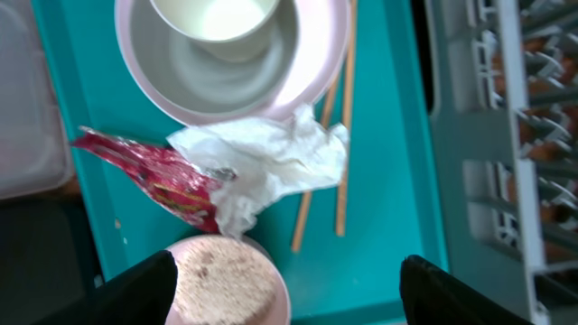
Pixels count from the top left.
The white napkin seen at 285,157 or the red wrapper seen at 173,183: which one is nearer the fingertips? the white napkin
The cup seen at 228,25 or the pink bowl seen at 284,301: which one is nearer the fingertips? the cup
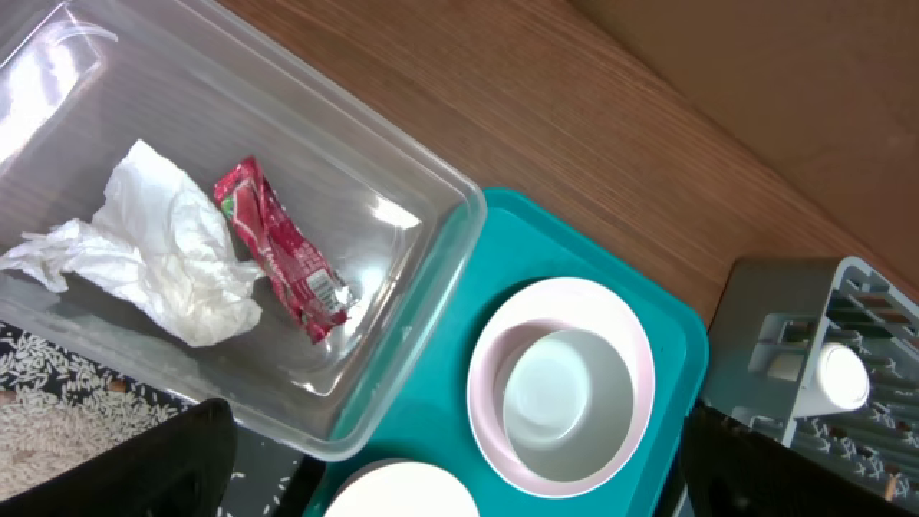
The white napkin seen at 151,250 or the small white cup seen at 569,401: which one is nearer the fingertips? the white napkin
